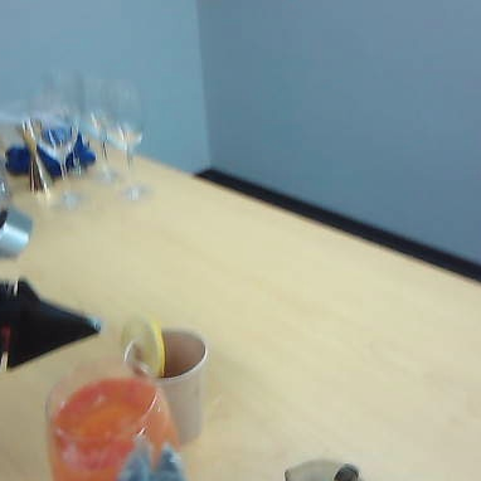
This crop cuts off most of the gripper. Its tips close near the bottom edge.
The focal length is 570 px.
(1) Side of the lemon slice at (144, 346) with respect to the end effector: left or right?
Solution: left
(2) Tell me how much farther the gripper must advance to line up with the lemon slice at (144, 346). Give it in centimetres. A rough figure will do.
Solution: 34 cm
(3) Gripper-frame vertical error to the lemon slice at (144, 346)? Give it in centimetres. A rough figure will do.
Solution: 28 cm down
